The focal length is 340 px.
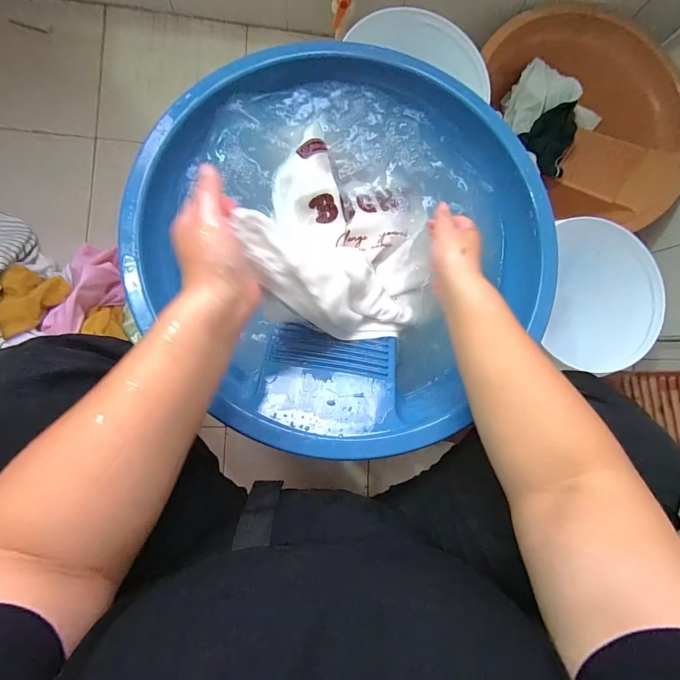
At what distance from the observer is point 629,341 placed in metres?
0.592

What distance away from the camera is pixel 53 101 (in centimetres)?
76.9

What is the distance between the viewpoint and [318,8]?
0.758 metres

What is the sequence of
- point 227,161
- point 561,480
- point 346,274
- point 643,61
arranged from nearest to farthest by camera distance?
point 561,480 → point 346,274 → point 227,161 → point 643,61

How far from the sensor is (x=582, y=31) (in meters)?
0.782

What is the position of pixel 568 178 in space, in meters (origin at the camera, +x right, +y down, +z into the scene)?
(0.504, -0.357, 0.753)

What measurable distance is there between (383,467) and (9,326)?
0.739 meters

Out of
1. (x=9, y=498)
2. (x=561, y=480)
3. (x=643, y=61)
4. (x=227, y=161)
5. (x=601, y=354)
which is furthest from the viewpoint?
(x=643, y=61)

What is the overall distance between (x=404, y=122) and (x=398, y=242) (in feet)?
0.538

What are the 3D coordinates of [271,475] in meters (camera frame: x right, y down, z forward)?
(-0.143, 0.283, 0.713)

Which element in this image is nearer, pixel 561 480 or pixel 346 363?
pixel 561 480

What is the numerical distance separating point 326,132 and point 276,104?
6.9cm

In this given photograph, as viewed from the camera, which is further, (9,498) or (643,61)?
(643,61)

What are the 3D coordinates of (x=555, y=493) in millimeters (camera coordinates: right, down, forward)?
(156, 111, 247)

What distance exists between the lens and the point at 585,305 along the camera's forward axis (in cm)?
67.2

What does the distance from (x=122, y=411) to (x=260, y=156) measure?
1.137 feet

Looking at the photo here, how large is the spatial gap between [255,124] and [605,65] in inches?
34.54

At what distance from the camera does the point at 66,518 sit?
20.7cm

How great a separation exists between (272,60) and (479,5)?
71.3cm

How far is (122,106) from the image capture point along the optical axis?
28.91 inches

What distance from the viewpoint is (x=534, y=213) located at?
1.377ft

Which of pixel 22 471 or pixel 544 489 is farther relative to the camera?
pixel 544 489

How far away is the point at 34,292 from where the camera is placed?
2.009 ft
